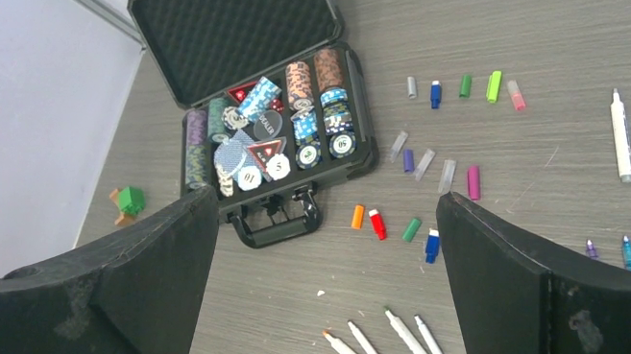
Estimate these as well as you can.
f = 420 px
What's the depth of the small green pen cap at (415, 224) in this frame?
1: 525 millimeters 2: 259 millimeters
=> 1
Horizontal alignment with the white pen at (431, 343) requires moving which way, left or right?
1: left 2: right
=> 2
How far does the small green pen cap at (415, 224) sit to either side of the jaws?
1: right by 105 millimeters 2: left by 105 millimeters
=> 1
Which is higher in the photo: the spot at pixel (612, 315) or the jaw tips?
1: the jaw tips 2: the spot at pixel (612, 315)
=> 1
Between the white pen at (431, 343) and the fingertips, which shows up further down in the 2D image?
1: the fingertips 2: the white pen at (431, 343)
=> 2
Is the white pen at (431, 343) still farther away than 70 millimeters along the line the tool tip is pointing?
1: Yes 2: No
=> 2
